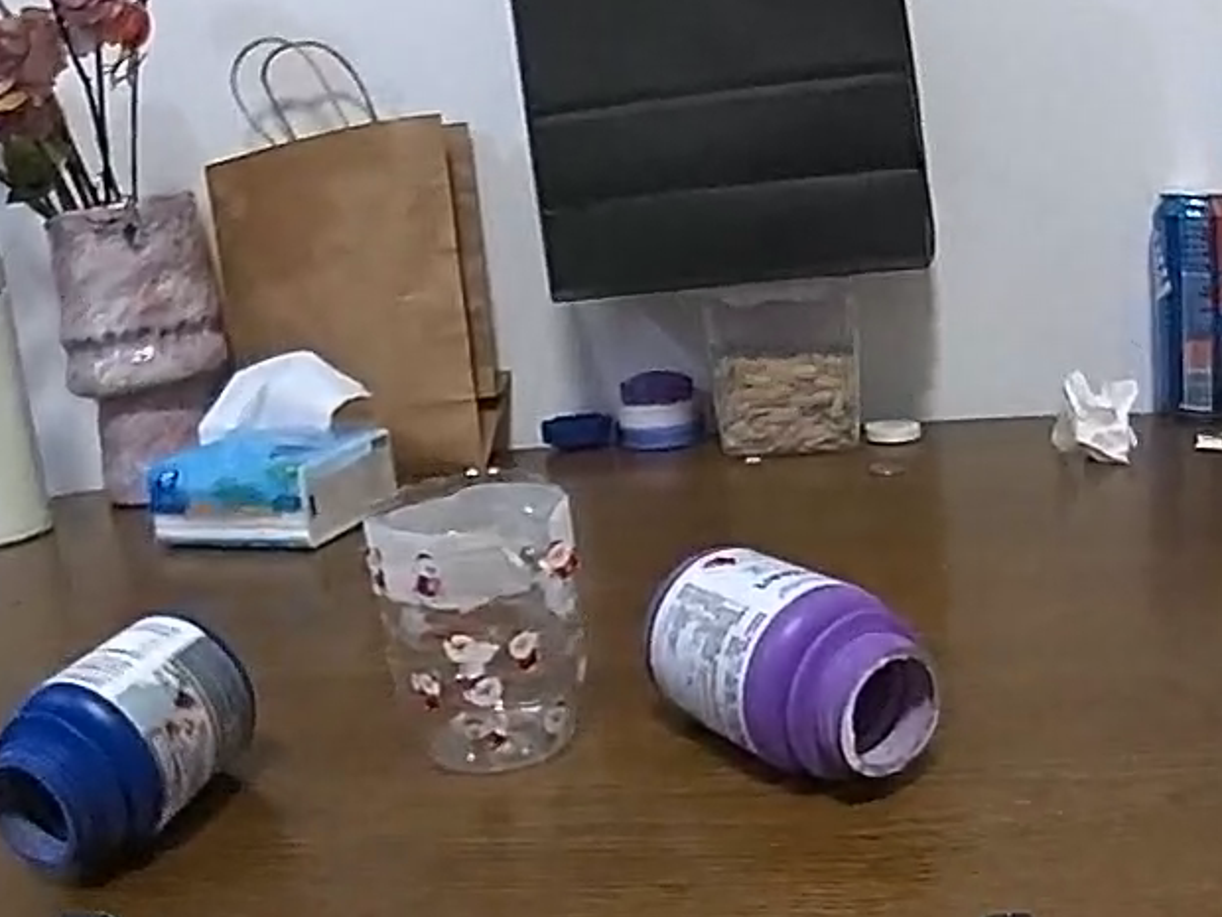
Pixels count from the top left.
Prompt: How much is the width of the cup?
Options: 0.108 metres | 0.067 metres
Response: 0.067 metres

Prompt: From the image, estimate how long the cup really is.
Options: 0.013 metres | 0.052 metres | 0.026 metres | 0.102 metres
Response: 0.102 metres

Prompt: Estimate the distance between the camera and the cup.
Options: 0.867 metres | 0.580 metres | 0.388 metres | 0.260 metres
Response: 0.388 metres

